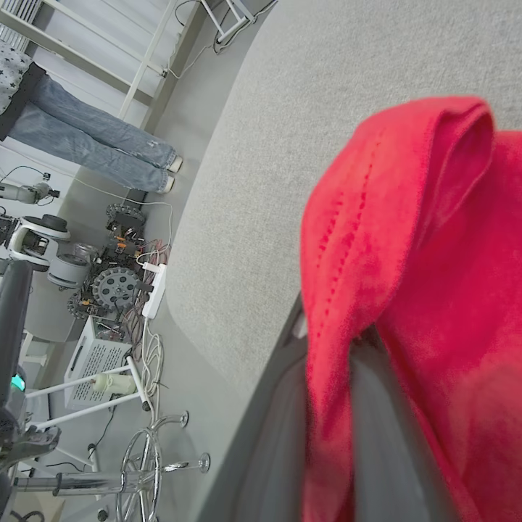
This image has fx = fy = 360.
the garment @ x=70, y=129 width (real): 0.29 meters
